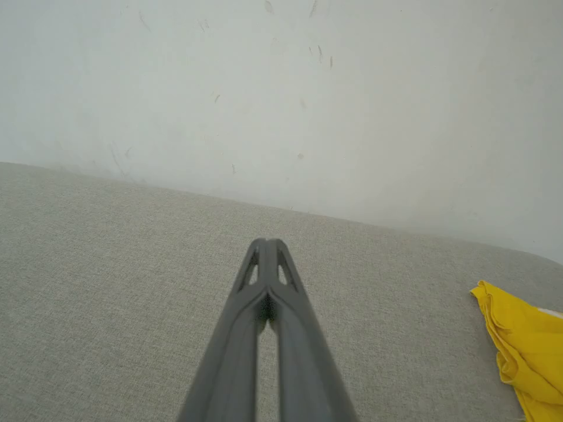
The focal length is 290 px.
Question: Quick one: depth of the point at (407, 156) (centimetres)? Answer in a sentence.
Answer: Looking through the camera, the point at (407, 156) is about 48 cm away.

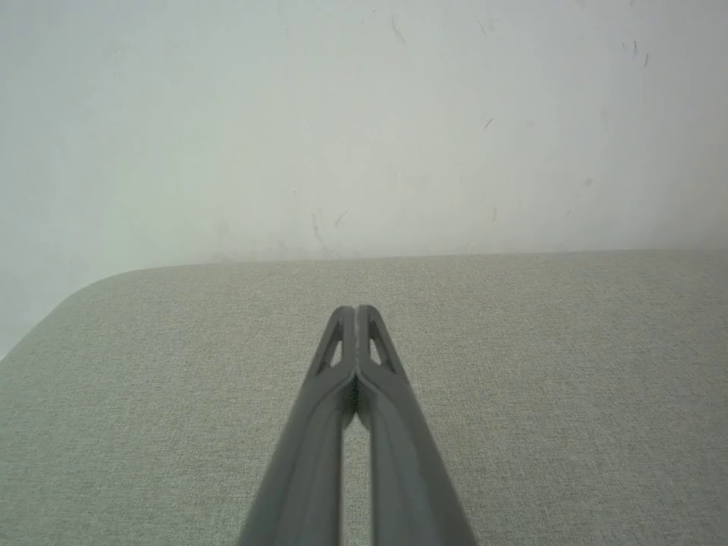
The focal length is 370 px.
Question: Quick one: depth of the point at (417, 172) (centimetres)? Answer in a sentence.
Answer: Looking through the camera, the point at (417, 172) is about 51 cm away.

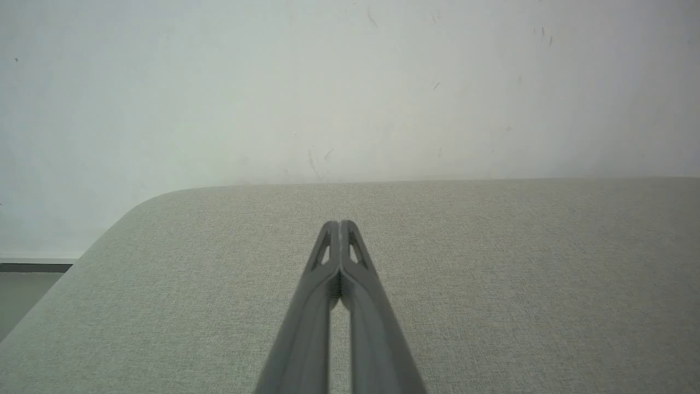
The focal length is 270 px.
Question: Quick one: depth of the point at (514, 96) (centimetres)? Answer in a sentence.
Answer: Looking through the camera, the point at (514, 96) is about 48 cm away.

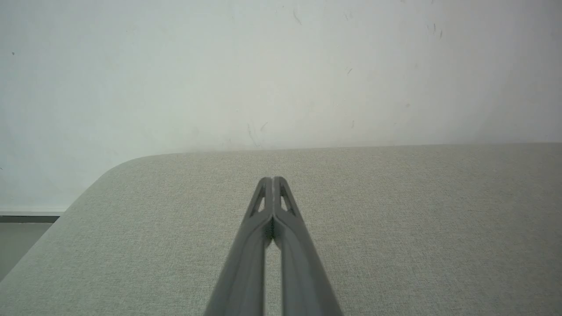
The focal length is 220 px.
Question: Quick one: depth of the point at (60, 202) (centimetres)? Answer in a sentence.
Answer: Looking through the camera, the point at (60, 202) is about 73 cm away.

